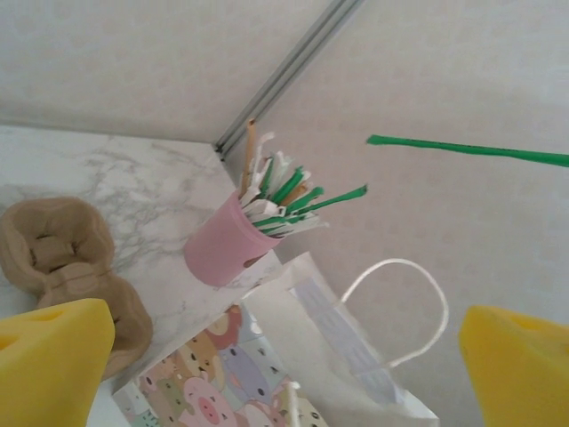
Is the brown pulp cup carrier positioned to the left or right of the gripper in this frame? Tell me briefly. Hmm, left.
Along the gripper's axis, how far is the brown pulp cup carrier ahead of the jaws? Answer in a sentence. That'd be 277 millimetres.
